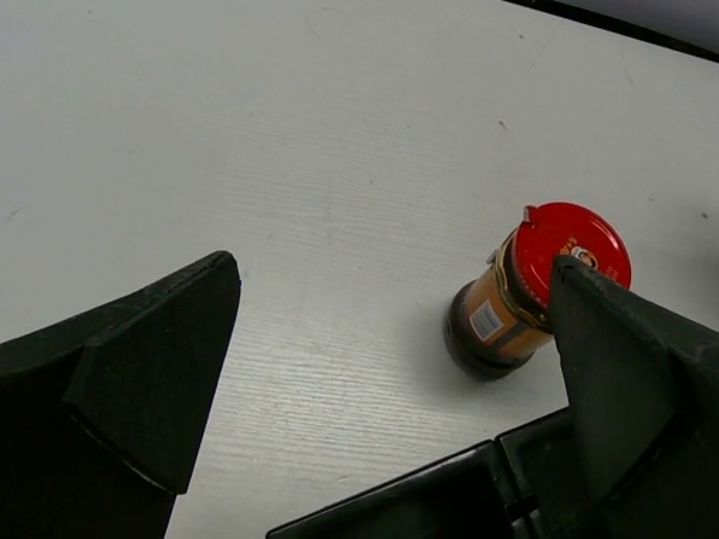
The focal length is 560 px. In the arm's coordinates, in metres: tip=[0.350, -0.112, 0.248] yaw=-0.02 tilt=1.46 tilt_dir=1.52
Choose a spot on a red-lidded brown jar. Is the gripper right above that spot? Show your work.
Red-lidded brown jar: pixel (536, 290)
Spot straight below the gripper: (295, 430)
Gap right in the picture ≈ 0.098 m
Gap up in the picture ≈ 0.048 m
Picture right, in the arm's axes = (cos(yaw), sin(yaw)) = (cos(-0.02), sin(-0.02)) = (1.000, -0.020)
Picture up, in the arm's axes = (-sin(yaw), cos(yaw)) = (0.020, 1.000)
Move = gap right · picture right + gap up · picture up = 0.098 · (1.000, -0.020) + 0.048 · (0.020, 1.000) = (0.099, 0.046) m
Target = tip + move = (0.350, -0.112) + (0.099, 0.046) = (0.449, -0.066) m
Distance to move = √(0.099² + 0.046²) = 0.109 m
Lined up (within 0.02 m)? 0.109 ≥ 0.02, so no
